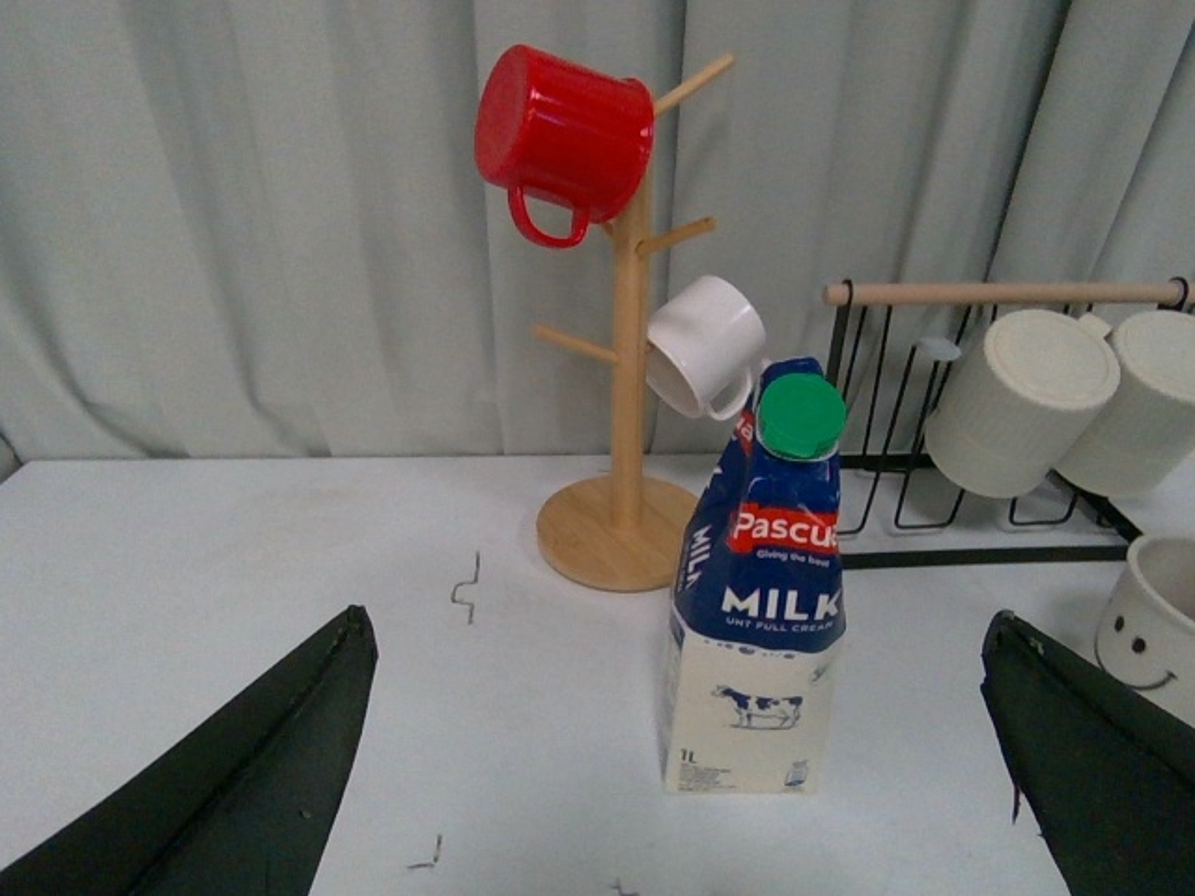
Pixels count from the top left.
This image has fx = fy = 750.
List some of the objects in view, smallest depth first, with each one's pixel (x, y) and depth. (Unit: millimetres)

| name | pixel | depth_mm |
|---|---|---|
| milk carton | [757, 626] | 290 |
| red mug | [562, 131] | 354 |
| white mug | [1145, 635] | 361 |
| white mug | [1035, 381] | 415 |
| white mug | [1147, 428] | 434 |
| white mug | [706, 344] | 464 |
| wooden mug rack | [622, 529] | 525 |
| black dish rack | [863, 346] | 543 |

